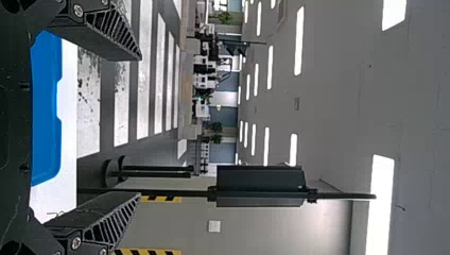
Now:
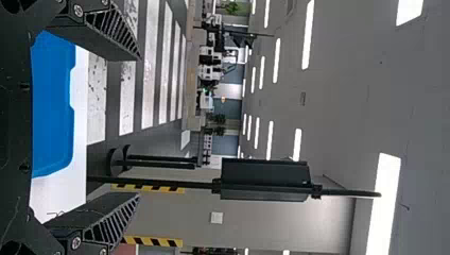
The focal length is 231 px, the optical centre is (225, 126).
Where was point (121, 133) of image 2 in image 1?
[116, 144]
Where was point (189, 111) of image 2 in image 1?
[185, 119]
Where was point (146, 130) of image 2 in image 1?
[142, 140]
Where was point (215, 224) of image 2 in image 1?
[213, 233]
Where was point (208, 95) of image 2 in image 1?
[204, 103]
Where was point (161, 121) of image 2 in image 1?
[157, 131]
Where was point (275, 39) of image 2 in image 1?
[268, 47]
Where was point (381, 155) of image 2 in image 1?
[375, 157]
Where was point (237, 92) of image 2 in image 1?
[232, 100]
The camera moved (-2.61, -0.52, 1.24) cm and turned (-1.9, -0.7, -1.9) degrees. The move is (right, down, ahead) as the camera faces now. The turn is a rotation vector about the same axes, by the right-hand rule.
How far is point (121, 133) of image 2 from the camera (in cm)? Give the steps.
Same point in image 1: (116, 144)
Lens distortion: small
With the camera's turn undone = (116, 144) rotated by (1.9, 0.7, 1.9) degrees = (119, 133)
Disparity in x = 119 − 121 = -2 px, too small to triangulate
Depth ≈ 265.3 cm
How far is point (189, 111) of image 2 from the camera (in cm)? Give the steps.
Same point in image 1: (185, 119)
Lens distortion: small
With the camera's turn undone = (185, 119) rotated by (1.9, 0.7, 1.9) degrees = (188, 110)
Disparity in x = 188 − 189 = -1 px, too small to triangulate
Depth ≈ 722.7 cm
